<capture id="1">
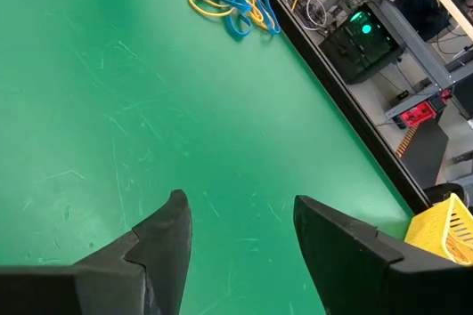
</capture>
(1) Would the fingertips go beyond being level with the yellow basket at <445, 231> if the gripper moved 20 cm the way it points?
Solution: Yep.
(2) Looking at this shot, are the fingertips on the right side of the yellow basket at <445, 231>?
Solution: Nope.
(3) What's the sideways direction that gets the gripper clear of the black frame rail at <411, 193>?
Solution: Left.
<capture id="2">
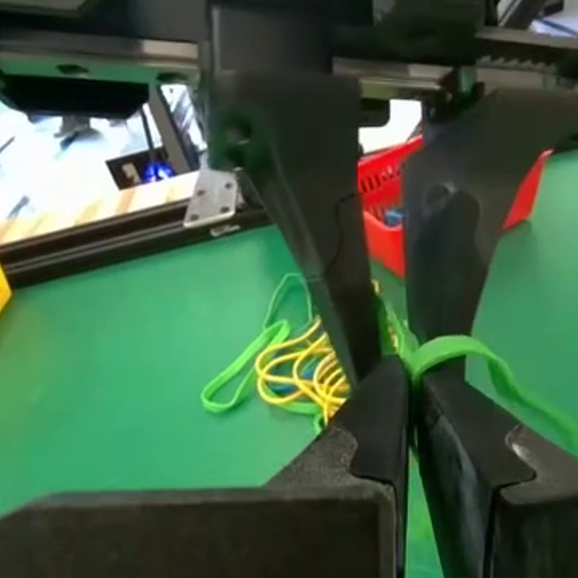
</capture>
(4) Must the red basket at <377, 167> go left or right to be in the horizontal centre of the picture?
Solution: Left.
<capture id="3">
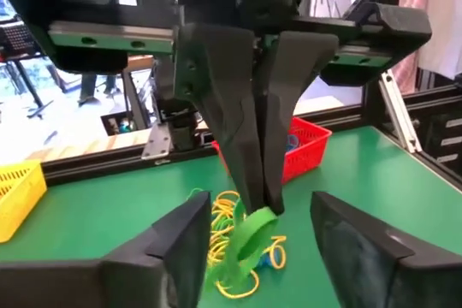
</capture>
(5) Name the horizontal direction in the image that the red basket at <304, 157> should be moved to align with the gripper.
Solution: Left.
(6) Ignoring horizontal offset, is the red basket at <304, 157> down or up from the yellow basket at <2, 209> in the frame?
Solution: Up.
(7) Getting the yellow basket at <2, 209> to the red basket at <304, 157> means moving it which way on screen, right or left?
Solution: Right.
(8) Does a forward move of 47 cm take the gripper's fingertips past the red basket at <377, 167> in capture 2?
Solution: Yep.
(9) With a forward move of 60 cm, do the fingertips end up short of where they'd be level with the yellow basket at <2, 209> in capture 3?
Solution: Nope.
